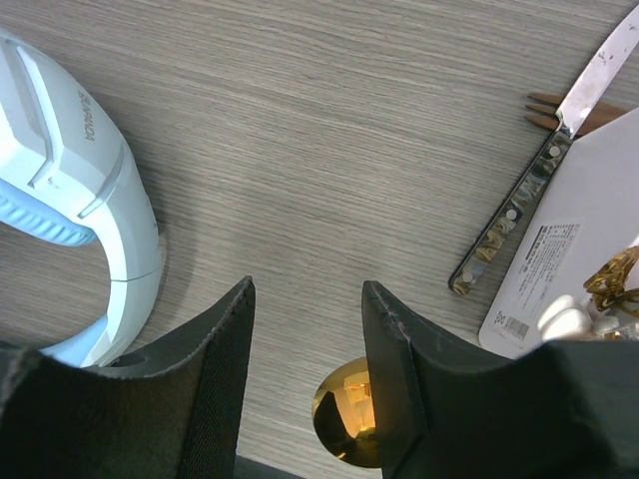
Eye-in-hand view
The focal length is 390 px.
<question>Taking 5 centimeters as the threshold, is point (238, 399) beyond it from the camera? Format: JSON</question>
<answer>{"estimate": true}</answer>
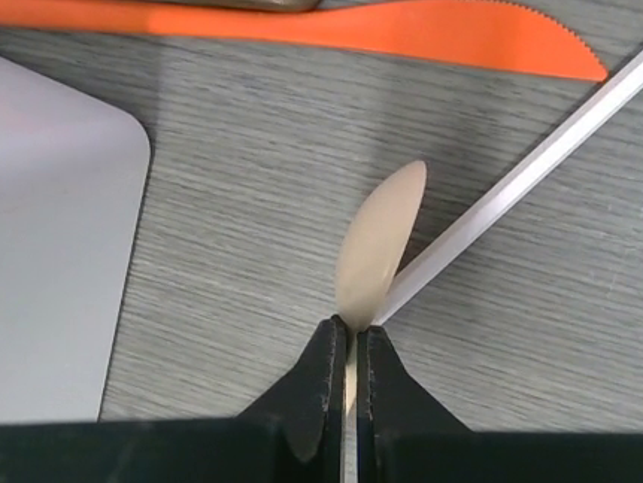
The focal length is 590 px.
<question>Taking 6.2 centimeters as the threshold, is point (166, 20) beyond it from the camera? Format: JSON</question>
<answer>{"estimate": true}</answer>
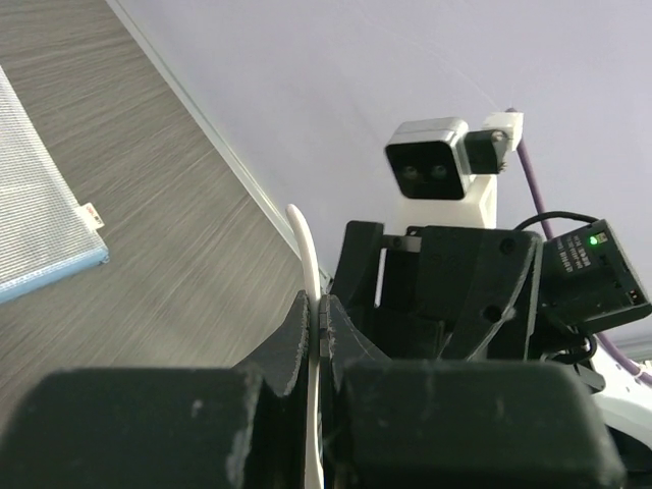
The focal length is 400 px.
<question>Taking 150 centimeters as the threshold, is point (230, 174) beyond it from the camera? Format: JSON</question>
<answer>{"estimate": false}</answer>
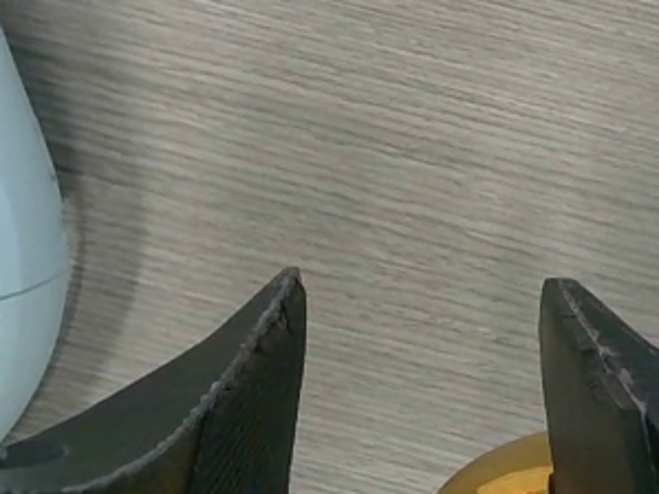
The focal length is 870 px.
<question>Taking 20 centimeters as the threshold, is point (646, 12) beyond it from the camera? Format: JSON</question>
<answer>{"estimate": true}</answer>
